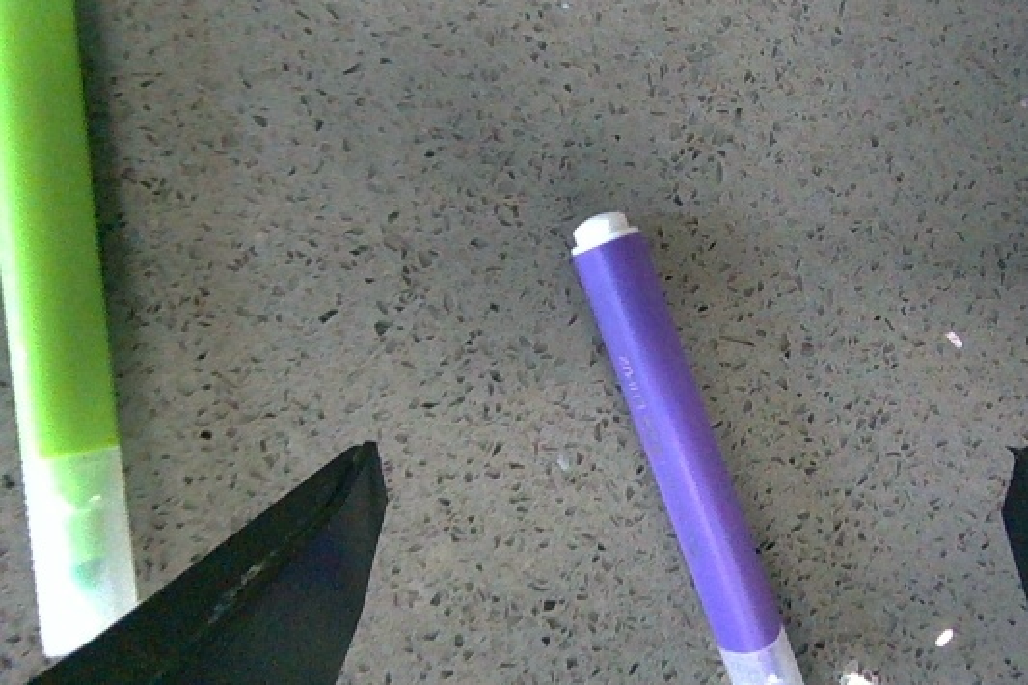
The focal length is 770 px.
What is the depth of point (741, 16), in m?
0.180
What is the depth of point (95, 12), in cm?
15.3
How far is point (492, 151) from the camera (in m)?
0.167
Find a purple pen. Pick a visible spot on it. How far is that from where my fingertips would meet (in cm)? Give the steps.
Where the fingertips would meet: at (683, 477), depth ≈ 10.2 cm
Purple pen: at (614, 267), depth ≈ 15.9 cm
Ahead = object depth − fingertip depth = 15.9 − 10.2 = 5.7 cm
Right of the fingertips ≈ -0.9 cm
Down from the fingertips ≈ -3.1 cm
Distance = √(ahead² + right² + down²) = √(5.7² + (-0.9)² + (-3.1)²) = 6.6 cm
